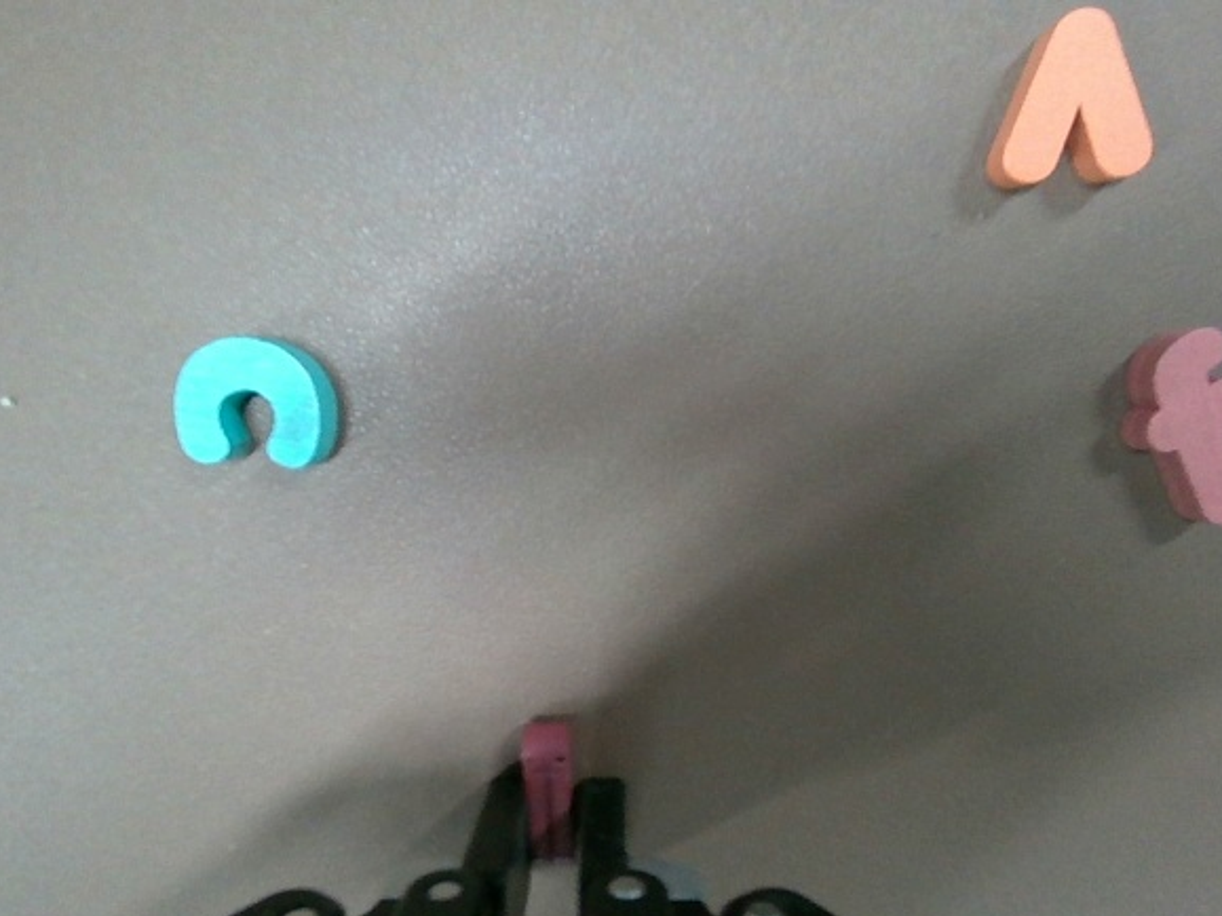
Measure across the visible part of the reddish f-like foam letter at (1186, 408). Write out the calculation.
Real size ≈ 3.1 cm
Edges: (1185, 334), (1189, 518)
Apparent size = sqrt((1189 - 1185)^2 + (518 - 334)^2) = 184 px
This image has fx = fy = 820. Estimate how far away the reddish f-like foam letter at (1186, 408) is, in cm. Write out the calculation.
Depth = focal length * real size / apparent size = 820 * 3.1 / 184 = 13.8 cm
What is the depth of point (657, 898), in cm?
11.5
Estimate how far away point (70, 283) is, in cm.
13.7
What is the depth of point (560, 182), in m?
0.13
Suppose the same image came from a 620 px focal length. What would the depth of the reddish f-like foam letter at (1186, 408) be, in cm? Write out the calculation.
Depth = focal length * real size / apparent size = 620 * 3.1 / 184 = 10.4 cm
